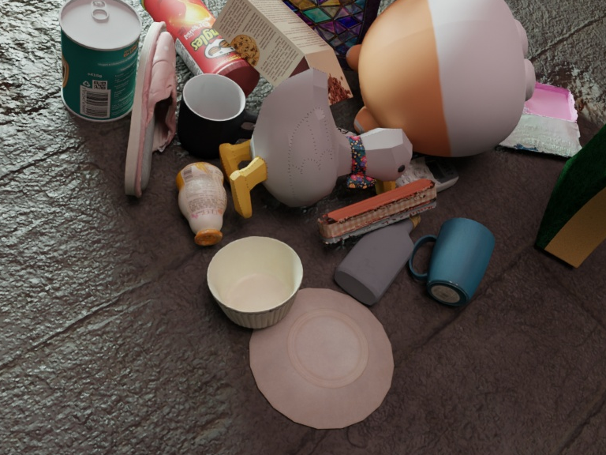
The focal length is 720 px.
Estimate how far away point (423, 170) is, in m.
1.114
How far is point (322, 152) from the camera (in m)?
0.924
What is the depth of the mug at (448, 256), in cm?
102.8
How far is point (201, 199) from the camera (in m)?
0.921
